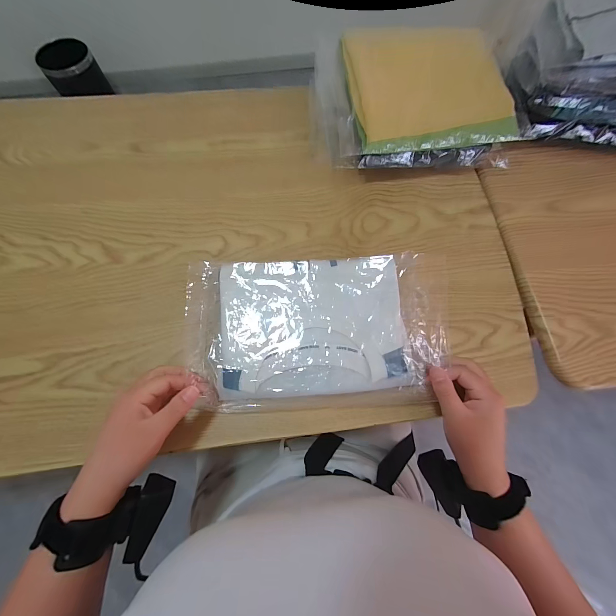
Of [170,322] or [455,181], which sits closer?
[170,322]

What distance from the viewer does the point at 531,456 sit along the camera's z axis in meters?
1.044

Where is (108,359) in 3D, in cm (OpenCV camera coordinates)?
(-25.0, 6.4, 34.5)

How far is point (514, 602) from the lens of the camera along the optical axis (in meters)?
0.176

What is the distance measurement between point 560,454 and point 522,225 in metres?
1.092

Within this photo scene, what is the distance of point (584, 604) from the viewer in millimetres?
252

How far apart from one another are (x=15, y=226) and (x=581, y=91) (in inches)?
32.56

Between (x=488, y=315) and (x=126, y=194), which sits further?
(x=126, y=194)

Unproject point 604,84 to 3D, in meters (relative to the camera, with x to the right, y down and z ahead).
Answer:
(0.403, -0.304, 0.374)

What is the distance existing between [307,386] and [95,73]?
184.3 centimetres

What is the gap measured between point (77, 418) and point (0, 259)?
254 millimetres

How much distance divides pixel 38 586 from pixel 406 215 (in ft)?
1.841

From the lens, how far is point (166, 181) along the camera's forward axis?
44.0 centimetres

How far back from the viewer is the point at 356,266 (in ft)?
1.138

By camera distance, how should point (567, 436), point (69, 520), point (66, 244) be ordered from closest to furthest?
1. point (69, 520)
2. point (66, 244)
3. point (567, 436)

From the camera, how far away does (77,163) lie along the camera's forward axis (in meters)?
0.445

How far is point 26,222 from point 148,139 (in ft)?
0.738

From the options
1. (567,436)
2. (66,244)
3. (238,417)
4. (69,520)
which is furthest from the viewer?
(567,436)

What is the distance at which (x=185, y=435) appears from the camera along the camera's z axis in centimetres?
32.3

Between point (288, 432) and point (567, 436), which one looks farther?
point (567, 436)

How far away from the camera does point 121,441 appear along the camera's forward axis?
25.1 centimetres

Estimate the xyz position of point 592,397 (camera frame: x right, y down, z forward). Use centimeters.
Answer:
(110.8, 35.0, 107.1)

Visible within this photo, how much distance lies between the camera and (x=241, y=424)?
32.6 centimetres
